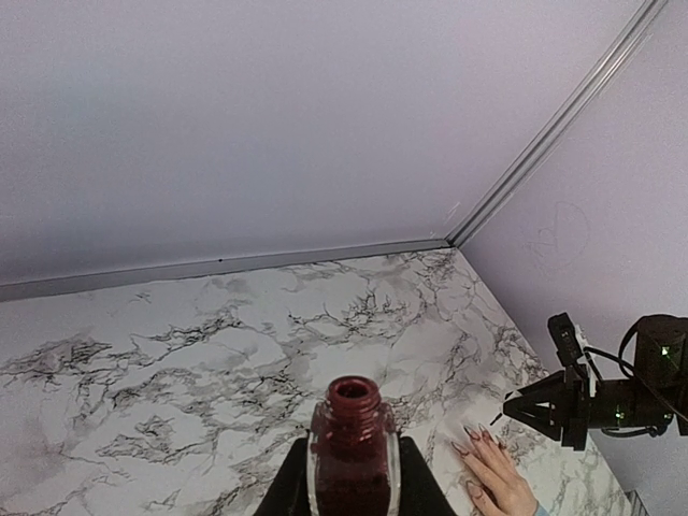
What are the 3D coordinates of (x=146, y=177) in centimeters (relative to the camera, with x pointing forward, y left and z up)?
(29.3, 18.9, 8.1)

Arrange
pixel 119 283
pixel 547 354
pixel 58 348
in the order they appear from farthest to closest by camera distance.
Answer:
pixel 547 354 → pixel 119 283 → pixel 58 348

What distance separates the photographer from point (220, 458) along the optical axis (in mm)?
268

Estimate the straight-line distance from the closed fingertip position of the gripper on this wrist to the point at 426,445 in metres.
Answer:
0.340

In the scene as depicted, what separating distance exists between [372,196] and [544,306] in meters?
0.446

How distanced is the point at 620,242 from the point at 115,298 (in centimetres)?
78.9

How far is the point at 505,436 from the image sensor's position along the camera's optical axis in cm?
45.1

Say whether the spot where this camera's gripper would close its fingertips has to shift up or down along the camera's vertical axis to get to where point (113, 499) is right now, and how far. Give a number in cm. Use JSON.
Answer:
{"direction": "down", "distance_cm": 12.7}

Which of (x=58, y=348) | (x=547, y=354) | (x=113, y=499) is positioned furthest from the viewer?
(x=547, y=354)

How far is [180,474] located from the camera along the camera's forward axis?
240mm

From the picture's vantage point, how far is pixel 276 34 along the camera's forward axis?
252 mm

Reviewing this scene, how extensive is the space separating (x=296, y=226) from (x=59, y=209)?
294 mm

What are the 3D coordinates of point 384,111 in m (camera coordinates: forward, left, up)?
(0.389, -0.038, 0.175)

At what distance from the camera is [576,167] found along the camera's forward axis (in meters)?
0.599

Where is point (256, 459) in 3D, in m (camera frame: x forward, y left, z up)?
(0.283, 0.084, -0.173)

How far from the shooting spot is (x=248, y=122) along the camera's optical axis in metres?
0.311

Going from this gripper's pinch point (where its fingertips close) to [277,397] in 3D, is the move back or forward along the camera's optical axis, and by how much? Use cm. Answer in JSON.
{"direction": "forward", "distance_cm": 24.6}

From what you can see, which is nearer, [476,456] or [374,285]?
[476,456]

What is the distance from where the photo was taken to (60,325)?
0.850 ft

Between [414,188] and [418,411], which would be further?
[414,188]

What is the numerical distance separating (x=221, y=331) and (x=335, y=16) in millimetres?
321

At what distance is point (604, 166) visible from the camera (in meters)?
0.559

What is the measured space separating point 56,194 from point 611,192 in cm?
81.9

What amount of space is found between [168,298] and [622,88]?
0.816 metres

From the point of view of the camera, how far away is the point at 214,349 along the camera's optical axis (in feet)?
1.107

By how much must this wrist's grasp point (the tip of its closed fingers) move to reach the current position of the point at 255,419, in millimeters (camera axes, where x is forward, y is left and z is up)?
(217, 90, -91)

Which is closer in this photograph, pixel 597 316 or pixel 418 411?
pixel 418 411
